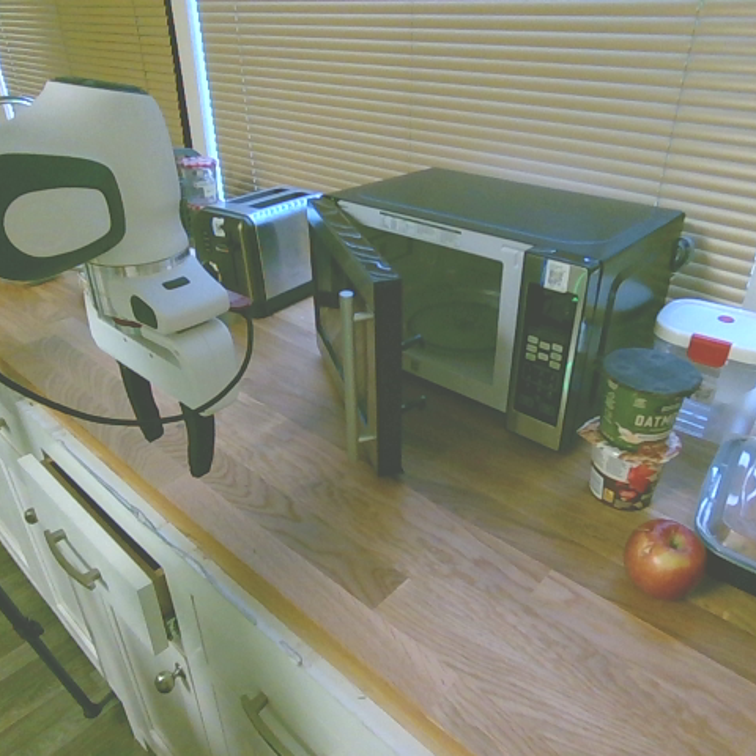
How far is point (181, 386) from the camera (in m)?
0.525
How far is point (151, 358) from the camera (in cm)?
54.5
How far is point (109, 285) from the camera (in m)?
0.495
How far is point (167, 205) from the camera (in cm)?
48.8
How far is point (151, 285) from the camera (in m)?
0.493
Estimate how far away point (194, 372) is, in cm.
49.5
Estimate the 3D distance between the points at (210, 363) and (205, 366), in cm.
0.5
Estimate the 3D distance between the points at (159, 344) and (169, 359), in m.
0.017
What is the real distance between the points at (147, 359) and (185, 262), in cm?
9.8
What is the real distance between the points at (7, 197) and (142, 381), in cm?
25.9
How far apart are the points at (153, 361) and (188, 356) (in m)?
0.075
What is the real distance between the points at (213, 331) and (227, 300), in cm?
2.8
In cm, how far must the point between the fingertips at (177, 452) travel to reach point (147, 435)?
4.1
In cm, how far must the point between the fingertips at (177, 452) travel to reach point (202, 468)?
4.9
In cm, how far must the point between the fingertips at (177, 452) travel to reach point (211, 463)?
5.0
